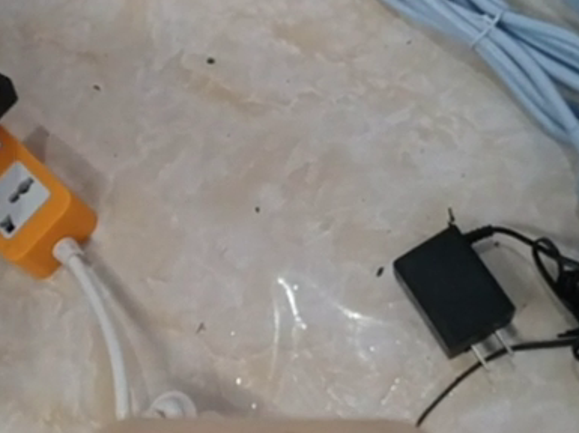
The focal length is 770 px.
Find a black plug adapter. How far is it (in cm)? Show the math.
Location: (463, 304)
Edge pixels: (423, 244), (485, 338)
Size in pixels = sqrt((485 - 423)^2 + (338 - 244)^2) = 113 px
Actual size ≈ 5.1 cm
Distance = focal length * actual size / size in pixels = 770 * 5.1 / 113 = 34.8 cm
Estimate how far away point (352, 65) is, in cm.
41.7
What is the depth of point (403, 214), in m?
0.378
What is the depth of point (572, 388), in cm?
32.6
